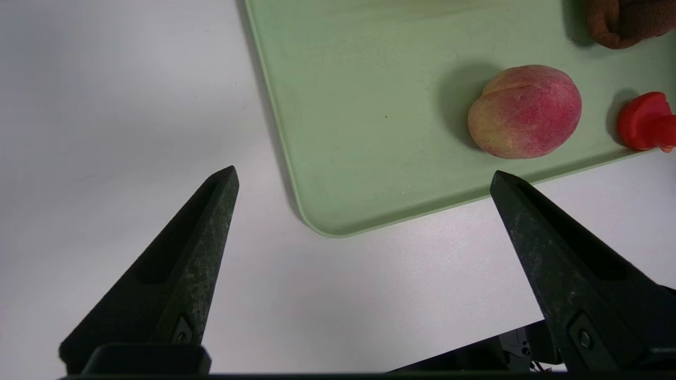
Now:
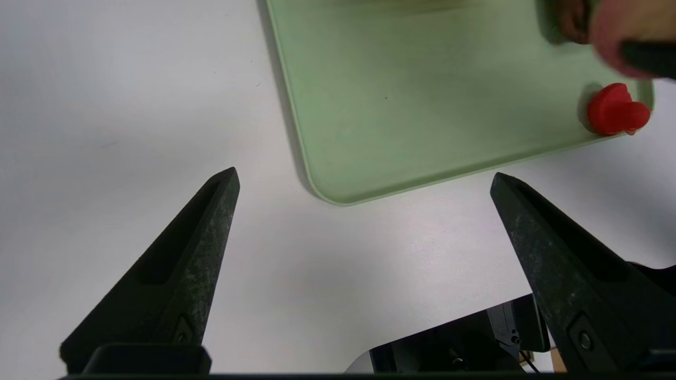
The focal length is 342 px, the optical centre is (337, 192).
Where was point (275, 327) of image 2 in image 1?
[268, 359]
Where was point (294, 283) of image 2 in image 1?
[287, 316]
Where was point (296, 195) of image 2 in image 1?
[287, 225]
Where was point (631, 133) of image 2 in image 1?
[667, 150]
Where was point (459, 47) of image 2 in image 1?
[470, 55]
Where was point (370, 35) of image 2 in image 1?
[367, 46]
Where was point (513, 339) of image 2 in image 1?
[524, 350]
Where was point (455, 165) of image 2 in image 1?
[462, 188]
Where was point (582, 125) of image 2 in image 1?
[611, 138]
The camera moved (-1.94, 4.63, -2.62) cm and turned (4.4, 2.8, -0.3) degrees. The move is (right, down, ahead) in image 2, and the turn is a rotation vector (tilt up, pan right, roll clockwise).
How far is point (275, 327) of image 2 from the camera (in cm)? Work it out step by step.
In image 1: (268, 359)
Lens distortion: small
Without the rotation = (268, 359) rotated by (-4.4, -2.8, 0.3) degrees = (246, 395)
Disparity in y = 395 - 327 = 68 px
Pixels from centre = 395 - 192 = 203 px
Depth = (focal length · move down - pixels from centre · move ahead) / disparity = (342 · 4.63 - 203 · (-2.62)) / 68 = (1583.46 - (-531.86)) / 68 = 2115.32 / 68 = 31.1 cm
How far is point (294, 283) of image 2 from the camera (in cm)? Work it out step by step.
In image 1: (287, 316)
Lens distortion: small
Without the rotation = (287, 316) rotated by (-4.4, -2.8, 0.3) degrees = (267, 348)
Disparity in y = 348 - 283 = 65 px
Pixels from centre = 348 - 192 = 156 px
Depth = (focal length · move down - pixels from centre · move ahead) / disparity = (342 · 4.63 - 156 · (-2.62)) / 65 = (1583.46 - (-408.72)) / 65 = 1992.18 / 65 = 30.6 cm
